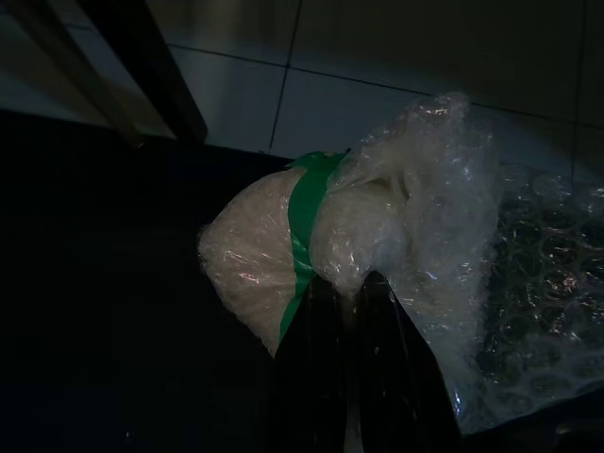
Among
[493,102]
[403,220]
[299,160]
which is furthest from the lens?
[493,102]

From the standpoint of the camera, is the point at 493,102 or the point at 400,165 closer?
the point at 400,165

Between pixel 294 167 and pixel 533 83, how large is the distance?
901 millimetres

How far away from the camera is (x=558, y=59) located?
837 mm

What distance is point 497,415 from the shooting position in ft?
0.384

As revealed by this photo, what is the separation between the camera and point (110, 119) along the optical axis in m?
0.632

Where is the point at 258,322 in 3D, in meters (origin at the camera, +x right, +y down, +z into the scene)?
(-0.016, 0.032, 0.125)

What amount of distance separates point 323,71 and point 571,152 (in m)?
0.563

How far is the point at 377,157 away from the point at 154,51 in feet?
1.372

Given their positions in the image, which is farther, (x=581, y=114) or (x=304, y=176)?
(x=581, y=114)

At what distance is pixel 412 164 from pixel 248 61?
764 millimetres

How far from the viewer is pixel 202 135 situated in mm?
714

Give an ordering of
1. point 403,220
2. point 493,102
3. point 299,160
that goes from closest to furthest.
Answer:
point 403,220 → point 299,160 → point 493,102

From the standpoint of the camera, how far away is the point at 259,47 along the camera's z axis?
78.9cm

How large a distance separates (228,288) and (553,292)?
103mm

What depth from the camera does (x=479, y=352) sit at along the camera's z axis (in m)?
0.122

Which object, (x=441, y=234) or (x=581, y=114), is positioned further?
(x=581, y=114)

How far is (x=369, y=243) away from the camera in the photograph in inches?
3.80

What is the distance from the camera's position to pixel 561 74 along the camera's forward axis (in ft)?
2.737

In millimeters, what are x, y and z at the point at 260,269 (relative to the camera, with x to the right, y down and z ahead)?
(-15, 14, 121)

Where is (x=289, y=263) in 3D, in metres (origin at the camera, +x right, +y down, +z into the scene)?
(-0.006, 0.012, 0.116)

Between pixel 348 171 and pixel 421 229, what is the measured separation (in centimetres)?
2.7

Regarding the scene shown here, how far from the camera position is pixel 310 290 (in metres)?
0.091
